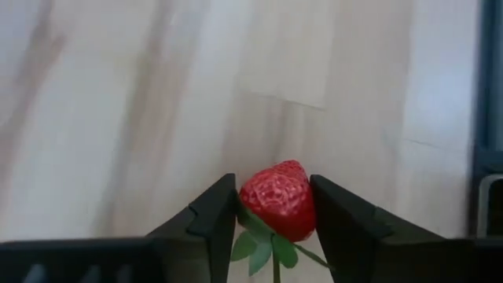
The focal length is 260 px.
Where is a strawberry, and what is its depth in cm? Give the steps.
Pixel: (275, 193)
Opposite edges: (266, 169), (293, 241)
Span in pixels = √((293 - 266)² + (241 - 169)²) = 77 px
Real span ≈ 2.8 cm
Distance = focal length × real span / span in pixels = 260 × 2.8 / 77 = 9.5 cm
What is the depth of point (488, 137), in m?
0.15
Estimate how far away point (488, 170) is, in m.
0.14
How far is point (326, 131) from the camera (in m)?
0.13
